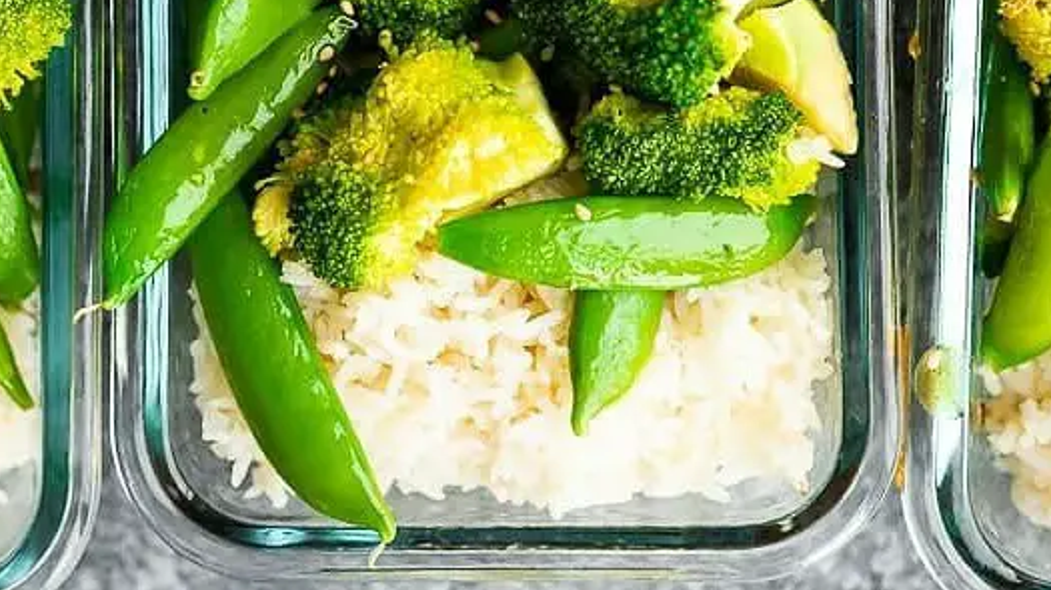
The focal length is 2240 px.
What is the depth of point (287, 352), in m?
0.393
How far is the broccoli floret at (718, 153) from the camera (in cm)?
37.8
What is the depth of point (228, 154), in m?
0.389
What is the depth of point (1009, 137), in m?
0.399
